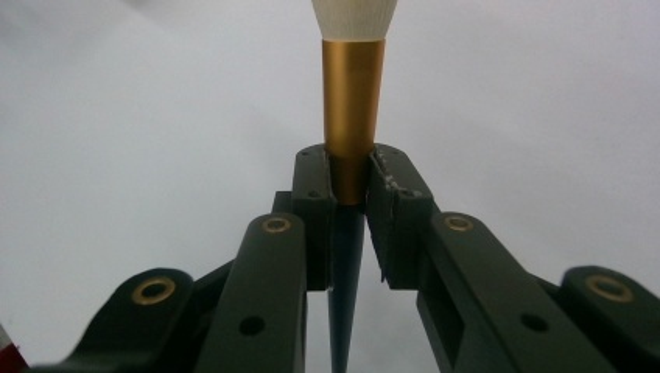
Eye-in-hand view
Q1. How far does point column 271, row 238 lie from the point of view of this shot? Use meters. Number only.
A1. 0.067

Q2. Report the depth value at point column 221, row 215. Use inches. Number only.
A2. 8.5

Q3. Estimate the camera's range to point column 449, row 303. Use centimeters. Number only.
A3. 7.2

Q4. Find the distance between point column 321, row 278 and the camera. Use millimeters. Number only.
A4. 84

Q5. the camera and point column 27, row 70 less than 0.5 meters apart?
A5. yes

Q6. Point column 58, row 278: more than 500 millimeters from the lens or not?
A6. no

